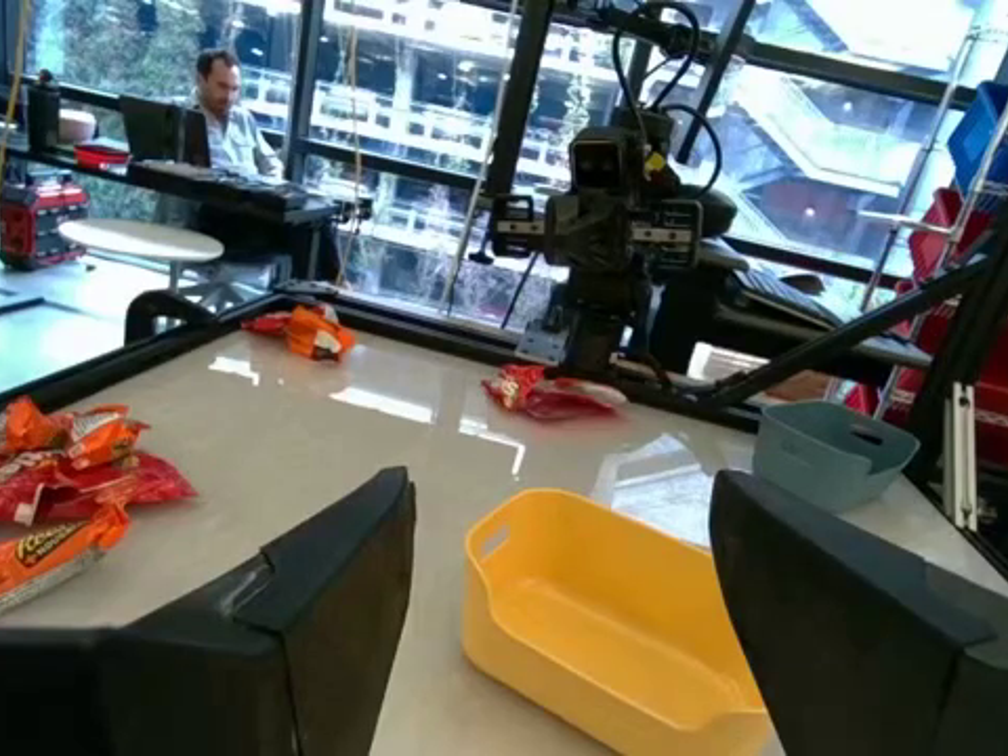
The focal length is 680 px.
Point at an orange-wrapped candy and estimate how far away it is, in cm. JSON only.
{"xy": [7, 574], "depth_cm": 29.7}
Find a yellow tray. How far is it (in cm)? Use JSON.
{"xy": [595, 618], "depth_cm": 37.4}
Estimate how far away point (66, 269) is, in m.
3.595
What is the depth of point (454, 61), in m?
3.214
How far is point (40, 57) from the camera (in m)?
3.531
